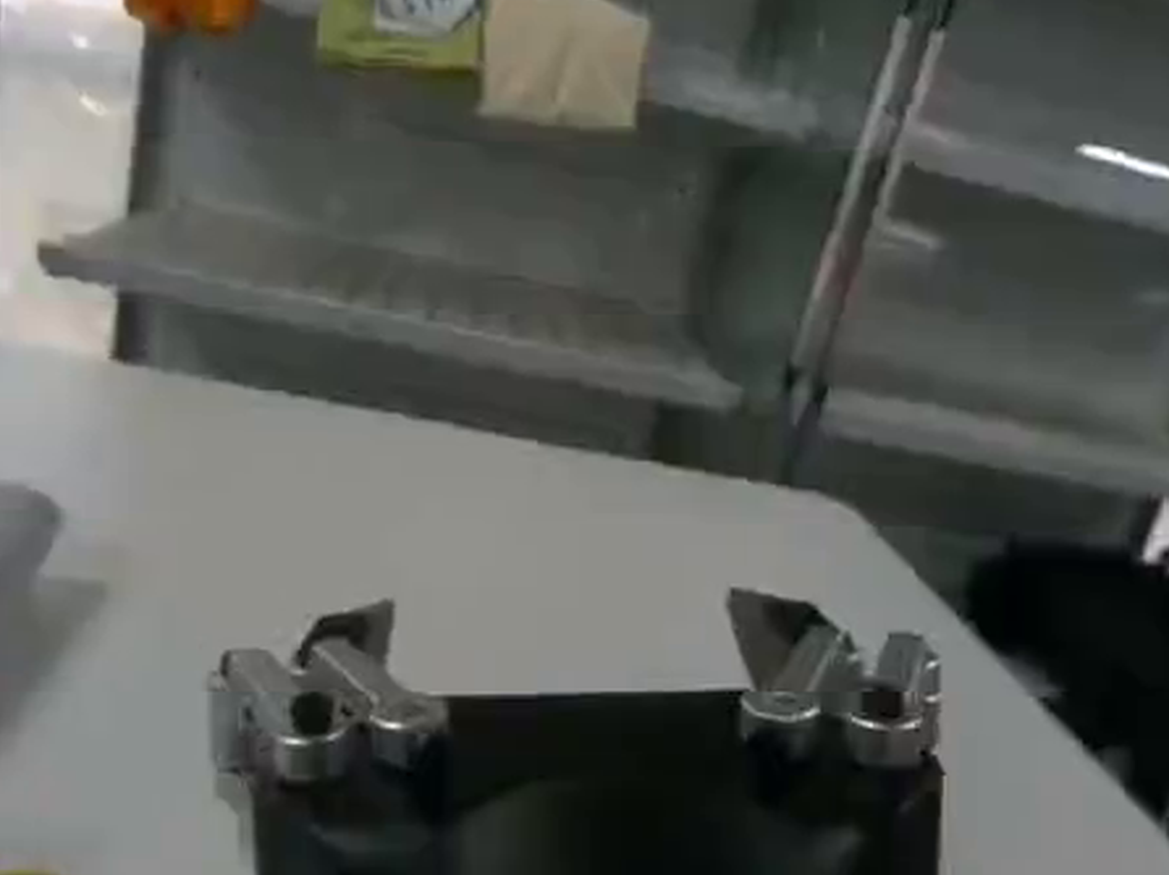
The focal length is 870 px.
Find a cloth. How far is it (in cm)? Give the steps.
Position in the image: (564, 37)
Endpoints: (487, 45), (640, 66)
Apparent size = sqrt((640 - 487)^2 + (66 - 45)^2) = 154 px
True size ≈ 18.1 cm
Distance = focal length * true size / apparent size = 870 * 18.1 / 154 = 102.3 cm
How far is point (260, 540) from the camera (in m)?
0.395
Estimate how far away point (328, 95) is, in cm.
134.6
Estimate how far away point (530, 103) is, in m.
1.015
